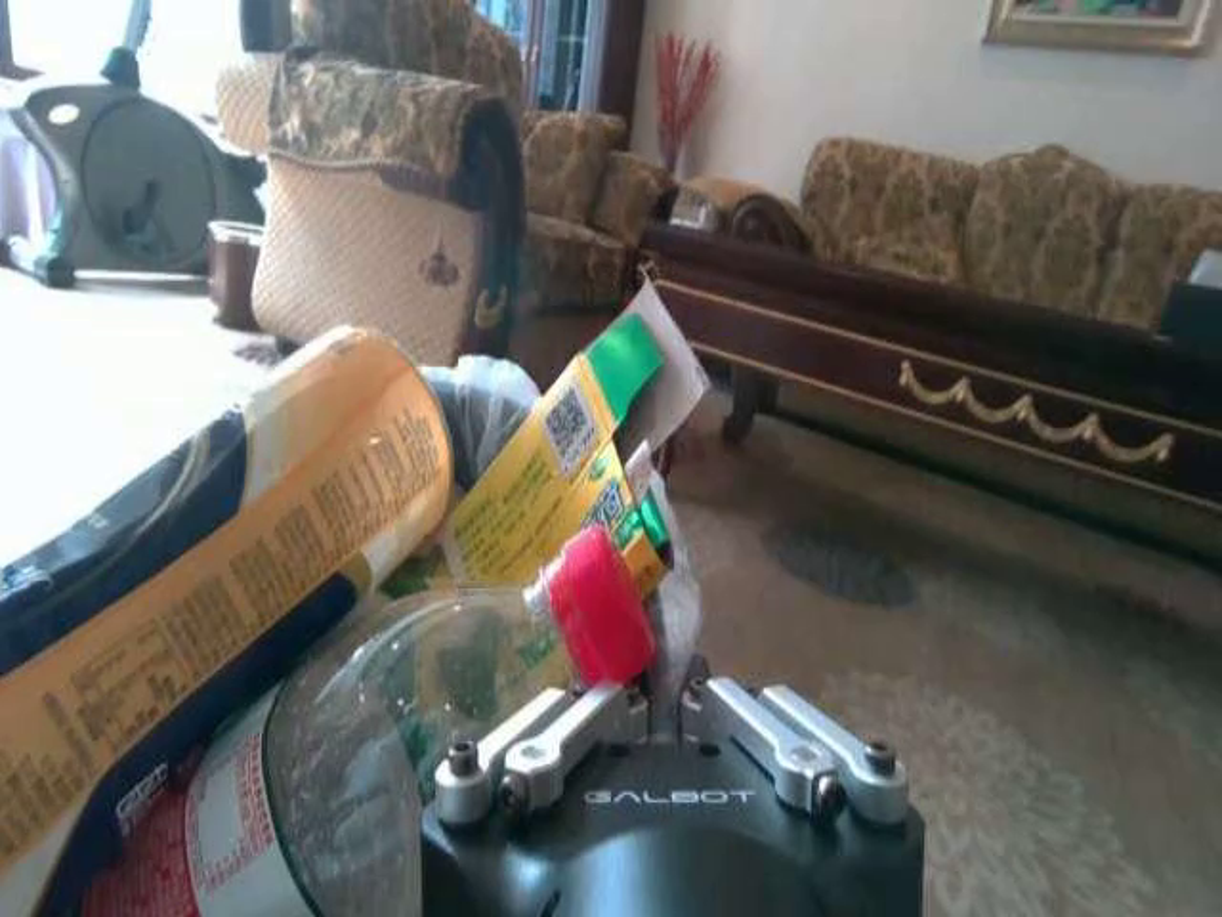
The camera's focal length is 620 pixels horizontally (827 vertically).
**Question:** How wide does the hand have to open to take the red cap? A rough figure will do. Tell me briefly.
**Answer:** For the red cap, the width is 23mm.

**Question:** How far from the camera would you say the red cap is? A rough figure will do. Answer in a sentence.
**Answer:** Relative to the camera, the red cap sits at a depth of 161mm.

